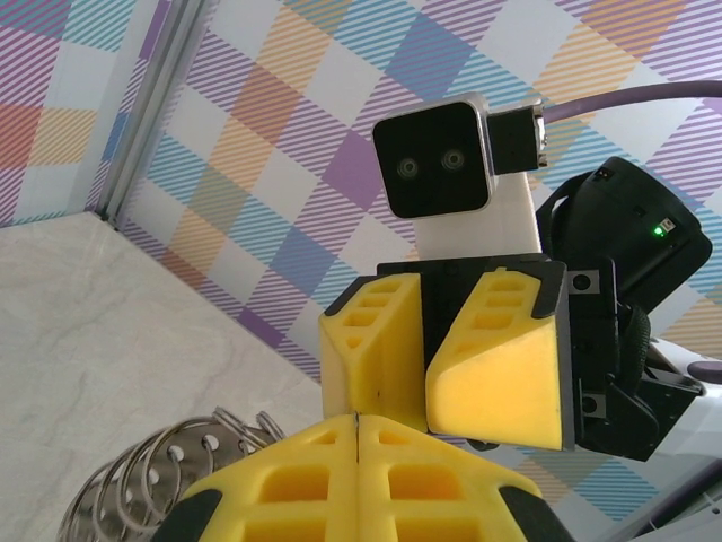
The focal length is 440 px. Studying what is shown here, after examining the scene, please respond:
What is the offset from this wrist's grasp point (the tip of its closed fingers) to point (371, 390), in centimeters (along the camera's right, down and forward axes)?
(0.4, -0.4, 2.4)

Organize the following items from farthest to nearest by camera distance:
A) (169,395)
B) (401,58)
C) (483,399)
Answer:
(401,58)
(169,395)
(483,399)

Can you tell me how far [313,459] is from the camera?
0.237 ft

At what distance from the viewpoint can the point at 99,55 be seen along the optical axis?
1.908ft

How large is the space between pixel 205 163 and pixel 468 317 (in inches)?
27.13

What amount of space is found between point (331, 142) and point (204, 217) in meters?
0.258

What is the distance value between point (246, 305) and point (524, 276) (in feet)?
2.239

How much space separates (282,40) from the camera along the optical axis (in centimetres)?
63.6

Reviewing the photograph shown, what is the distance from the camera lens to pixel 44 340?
1.605ft

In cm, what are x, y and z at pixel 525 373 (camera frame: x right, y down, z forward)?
(4.1, 2.4, 10.5)

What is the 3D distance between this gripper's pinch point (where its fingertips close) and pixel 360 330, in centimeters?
4.0

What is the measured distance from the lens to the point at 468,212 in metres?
0.178

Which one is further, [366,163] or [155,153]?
[155,153]

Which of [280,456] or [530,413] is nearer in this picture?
[280,456]

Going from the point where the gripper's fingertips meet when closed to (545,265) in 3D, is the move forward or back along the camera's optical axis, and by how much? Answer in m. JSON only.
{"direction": "forward", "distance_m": 0.052}

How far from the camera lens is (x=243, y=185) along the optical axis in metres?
0.718

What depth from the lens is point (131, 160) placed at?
2.390 ft

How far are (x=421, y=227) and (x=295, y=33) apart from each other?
22.04 inches

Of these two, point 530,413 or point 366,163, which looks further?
point 366,163

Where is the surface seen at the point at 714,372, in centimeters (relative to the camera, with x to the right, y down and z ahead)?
(21.8, 6.0, 26.6)

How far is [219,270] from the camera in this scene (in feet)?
2.534

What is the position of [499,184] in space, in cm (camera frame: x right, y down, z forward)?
(5.7, -3.5, 17.4)

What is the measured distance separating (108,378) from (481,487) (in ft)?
1.746

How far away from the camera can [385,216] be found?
66.9 centimetres

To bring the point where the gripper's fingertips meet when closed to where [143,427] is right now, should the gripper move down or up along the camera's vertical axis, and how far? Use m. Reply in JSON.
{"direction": "down", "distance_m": 0.131}

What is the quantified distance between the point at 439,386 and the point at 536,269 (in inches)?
2.56

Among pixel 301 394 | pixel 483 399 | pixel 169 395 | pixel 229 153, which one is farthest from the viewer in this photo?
pixel 229 153
